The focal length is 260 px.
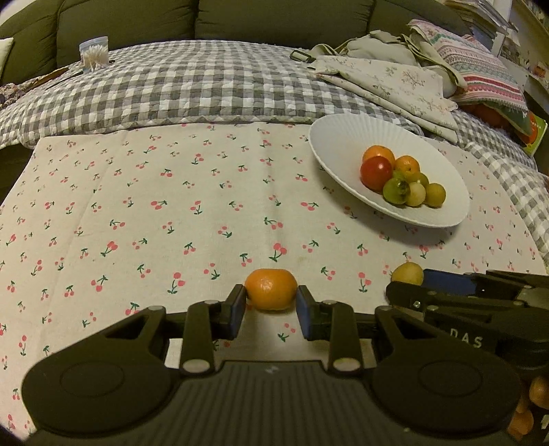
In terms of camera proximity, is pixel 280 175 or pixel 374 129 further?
pixel 374 129

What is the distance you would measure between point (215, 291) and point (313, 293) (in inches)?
2.98

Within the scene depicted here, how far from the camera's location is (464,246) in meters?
0.24

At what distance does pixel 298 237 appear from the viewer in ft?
0.75

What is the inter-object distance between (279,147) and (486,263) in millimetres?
308

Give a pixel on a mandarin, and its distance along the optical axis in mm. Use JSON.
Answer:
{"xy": [270, 289], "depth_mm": 155}

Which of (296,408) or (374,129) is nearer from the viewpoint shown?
(296,408)

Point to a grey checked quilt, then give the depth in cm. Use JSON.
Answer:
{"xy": [178, 85], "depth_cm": 32.6}

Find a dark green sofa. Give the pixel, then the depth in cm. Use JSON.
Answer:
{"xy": [213, 17], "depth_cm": 60.4}

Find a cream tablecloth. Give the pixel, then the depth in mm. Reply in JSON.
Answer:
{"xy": [137, 205], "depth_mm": 235}

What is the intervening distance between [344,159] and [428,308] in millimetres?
211

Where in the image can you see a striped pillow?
(480,75)

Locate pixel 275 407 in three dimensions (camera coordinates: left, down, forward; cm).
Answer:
(-0.1, 3.9, 4.6)

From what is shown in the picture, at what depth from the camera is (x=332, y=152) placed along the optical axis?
0.28 m

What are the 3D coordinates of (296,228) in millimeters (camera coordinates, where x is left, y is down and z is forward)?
(-23, -2, 235)

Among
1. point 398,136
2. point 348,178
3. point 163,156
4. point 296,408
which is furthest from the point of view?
point 398,136

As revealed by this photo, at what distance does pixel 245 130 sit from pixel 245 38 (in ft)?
1.87

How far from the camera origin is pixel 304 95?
0.36 metres

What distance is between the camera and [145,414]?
3.9cm

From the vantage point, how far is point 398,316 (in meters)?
0.09

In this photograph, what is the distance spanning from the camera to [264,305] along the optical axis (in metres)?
0.16

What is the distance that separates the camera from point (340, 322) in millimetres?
86
